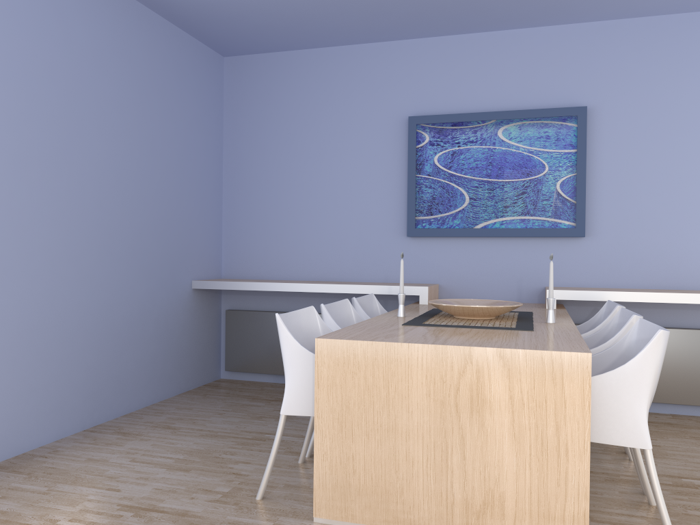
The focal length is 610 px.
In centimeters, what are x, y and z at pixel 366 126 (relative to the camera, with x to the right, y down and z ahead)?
(13, -106, 472)

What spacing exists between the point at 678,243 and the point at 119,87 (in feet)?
12.5

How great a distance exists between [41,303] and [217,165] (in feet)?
6.92

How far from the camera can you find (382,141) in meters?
4.68

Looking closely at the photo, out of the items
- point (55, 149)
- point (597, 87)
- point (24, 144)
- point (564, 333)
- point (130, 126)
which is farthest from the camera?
point (597, 87)

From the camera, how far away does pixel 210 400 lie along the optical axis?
4311 millimetres

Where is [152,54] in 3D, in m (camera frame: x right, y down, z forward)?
(-1.35, -1.42, 4.13)

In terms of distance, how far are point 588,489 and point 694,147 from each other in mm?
2916

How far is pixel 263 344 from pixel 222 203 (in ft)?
4.05

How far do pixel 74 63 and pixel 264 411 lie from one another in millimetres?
2420

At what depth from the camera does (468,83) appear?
449 centimetres

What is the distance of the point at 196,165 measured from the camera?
4692 mm

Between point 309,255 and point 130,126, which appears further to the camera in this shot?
point 309,255

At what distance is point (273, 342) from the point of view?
487cm

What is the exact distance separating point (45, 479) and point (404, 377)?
5.81 ft

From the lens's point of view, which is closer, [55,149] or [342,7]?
[55,149]

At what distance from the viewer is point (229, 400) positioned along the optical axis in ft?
14.2

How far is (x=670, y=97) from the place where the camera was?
13.4 ft

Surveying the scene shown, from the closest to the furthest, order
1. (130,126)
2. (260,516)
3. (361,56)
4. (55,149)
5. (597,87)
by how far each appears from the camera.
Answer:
(260,516), (55,149), (130,126), (597,87), (361,56)

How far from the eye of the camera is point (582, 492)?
6.80 ft

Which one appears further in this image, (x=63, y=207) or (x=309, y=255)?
(x=309, y=255)

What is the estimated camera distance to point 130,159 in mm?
3932

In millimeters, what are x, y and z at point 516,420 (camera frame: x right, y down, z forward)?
(586, 555, 2135)
